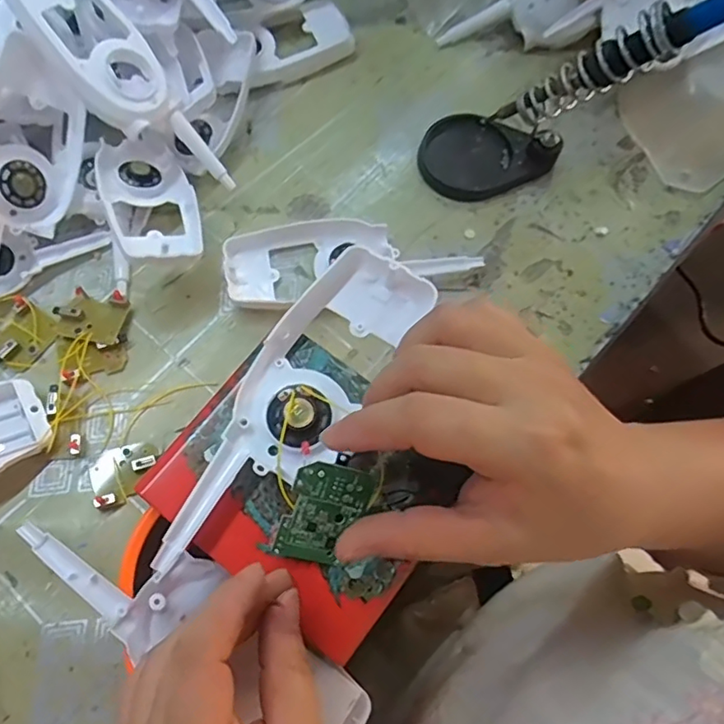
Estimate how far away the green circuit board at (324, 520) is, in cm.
22.9
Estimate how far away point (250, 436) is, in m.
0.234
